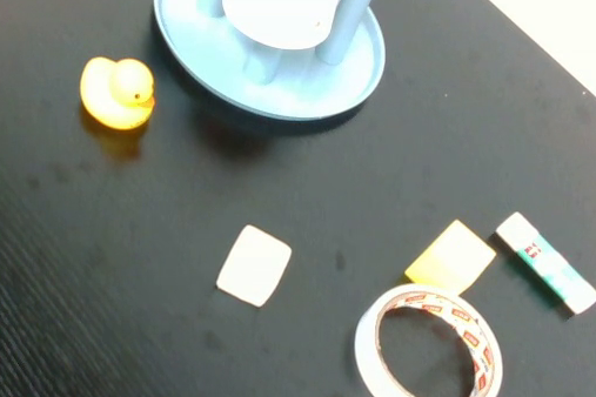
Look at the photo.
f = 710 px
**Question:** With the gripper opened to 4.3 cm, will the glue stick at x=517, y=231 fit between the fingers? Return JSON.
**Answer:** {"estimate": true}

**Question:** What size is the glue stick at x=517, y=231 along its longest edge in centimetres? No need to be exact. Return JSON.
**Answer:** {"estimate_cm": 9}

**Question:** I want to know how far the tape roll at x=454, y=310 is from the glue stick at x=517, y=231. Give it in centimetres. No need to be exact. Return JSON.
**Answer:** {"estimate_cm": 10}

